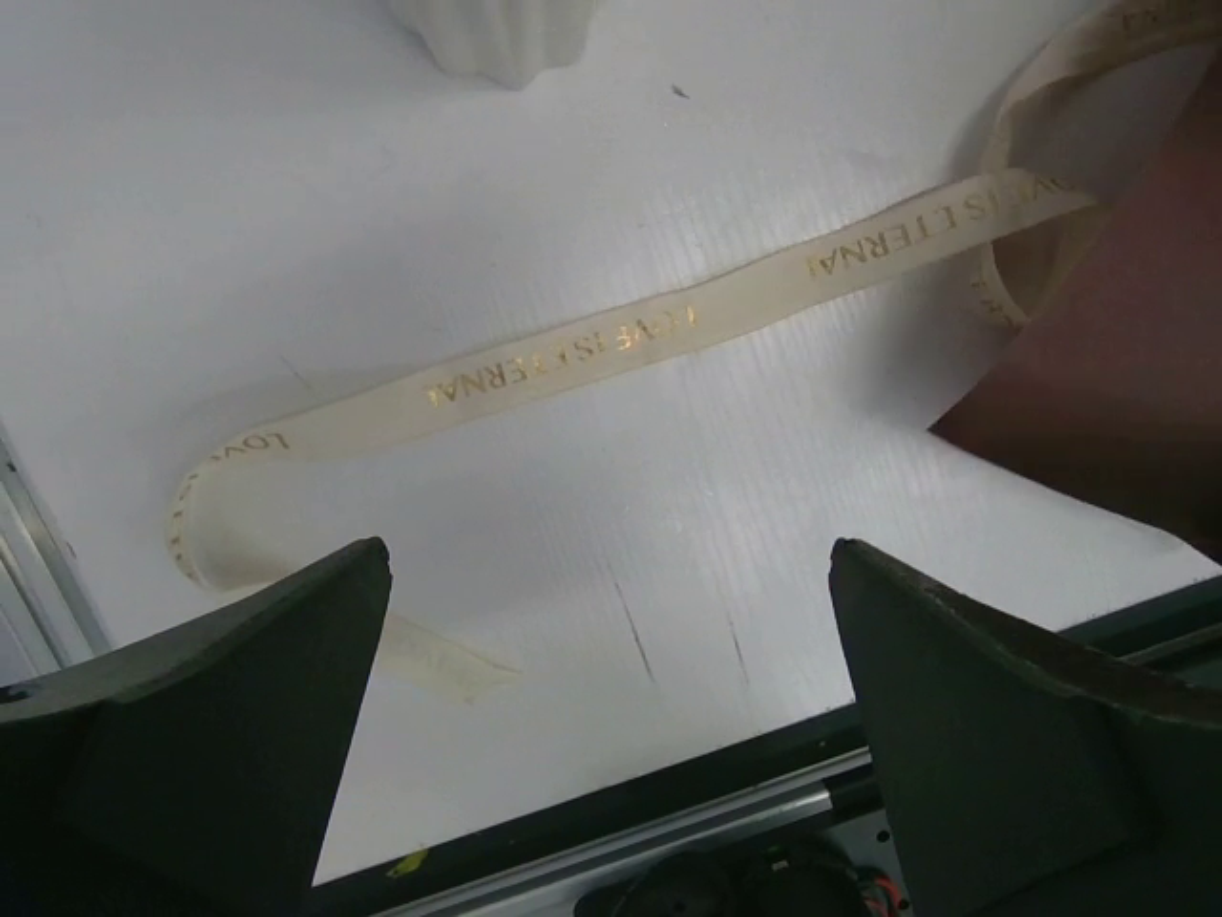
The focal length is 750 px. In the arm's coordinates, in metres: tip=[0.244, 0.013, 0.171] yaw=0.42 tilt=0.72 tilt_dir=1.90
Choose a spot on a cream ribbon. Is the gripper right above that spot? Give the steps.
Cream ribbon: pixel (965, 214)
Where the gripper would land: (581, 446)
Error right in the image ≈ 0.154 m
Error up in the image ≈ 0.092 m
Image right, in the arm's axes = (cos(yaw), sin(yaw)) = (cos(0.42), sin(0.42)) = (0.913, 0.408)
Image up, in the arm's axes = (-sin(yaw), cos(yaw)) = (-0.408, 0.913)
Move = error right × image right + error up × image up = 0.154 × (0.913, 0.408) + 0.092 × (-0.408, 0.913) = (0.103, 0.147) m
Goal = tip + move = (0.244, 0.013) + (0.103, 0.147) = (0.347, 0.160) m
Length of the move = √(0.103² + 0.147²) = 0.179 m
Lined up (within 0.02 m)? 0.179 ≥ 0.02, so no
